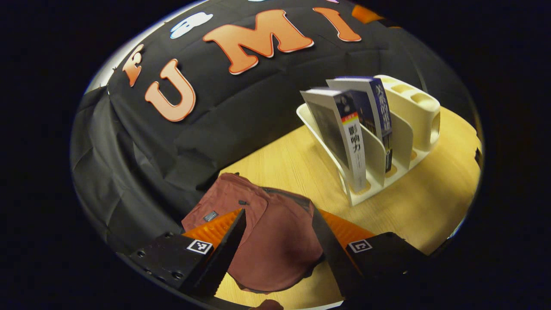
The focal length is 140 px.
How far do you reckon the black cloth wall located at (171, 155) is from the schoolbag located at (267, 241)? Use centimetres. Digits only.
74.4
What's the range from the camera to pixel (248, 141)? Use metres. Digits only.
0.671
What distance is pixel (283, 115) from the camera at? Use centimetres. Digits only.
60.4
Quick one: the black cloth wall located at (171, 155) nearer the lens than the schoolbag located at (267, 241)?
No.
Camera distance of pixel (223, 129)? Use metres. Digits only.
0.599
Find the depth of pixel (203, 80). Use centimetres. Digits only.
41.7
